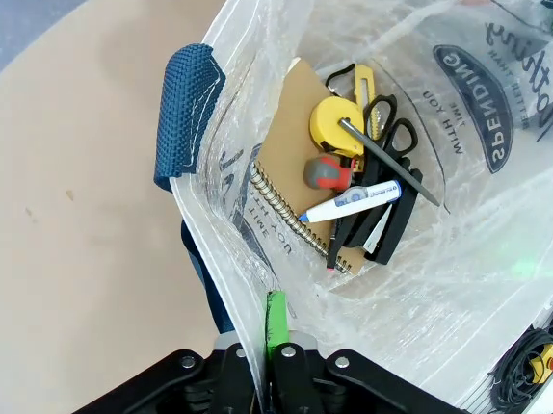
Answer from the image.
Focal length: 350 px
### Depth reading at the point at column 128, row 184? Reply in plain English.
Relative to the camera, the point at column 128, row 184 sits at a depth of 34.9 cm.

### Depth reading at the point at column 200, row 38? Reply in plain English.
Relative to the camera, the point at column 200, row 38 sits at a depth of 35.7 cm.

### Depth reading at the point at column 485, row 389? Reply in plain English.
Relative to the camera, the point at column 485, row 389 sits at a depth of 53.7 cm.

### Depth reading at the point at column 12, row 137? Reply in plain English.
Relative to the camera, the point at column 12, row 137 sits at a depth of 31.5 cm.

### Depth reading at the point at column 72, row 145? Reply in plain English.
Relative to the camera, the point at column 72, row 145 sits at a depth of 33.3 cm.

### Depth reading at the point at column 383, row 180? Reply in plain English.
Relative to the camera, the point at column 383, row 180 sits at a depth of 34.4 cm.

### How much distance separates the camera from the point at column 274, row 362? Reply in plain English.
The point at column 274, row 362 has a depth from the camera of 9.9 cm.

### Using depth, how far is the point at column 485, row 389 from the point at column 383, row 180? Reply in plain English.
A string stretched from the point at column 485, row 389 to the point at column 383, row 180 would measure 52.9 cm.

